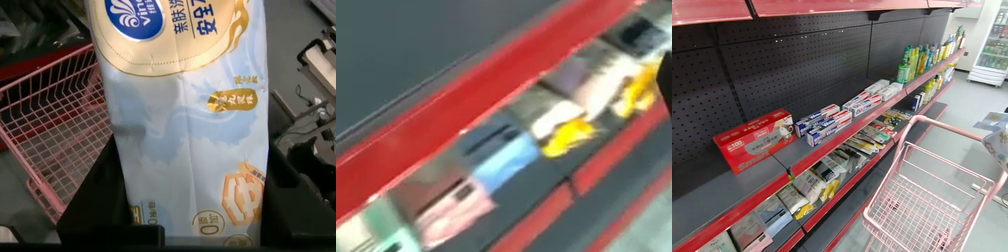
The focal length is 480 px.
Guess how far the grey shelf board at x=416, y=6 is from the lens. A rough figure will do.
14 inches
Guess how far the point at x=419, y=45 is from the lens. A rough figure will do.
13 inches
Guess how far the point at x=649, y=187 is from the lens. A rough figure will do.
47 inches
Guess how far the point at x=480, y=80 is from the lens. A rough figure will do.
13 inches
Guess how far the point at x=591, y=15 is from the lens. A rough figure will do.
15 inches
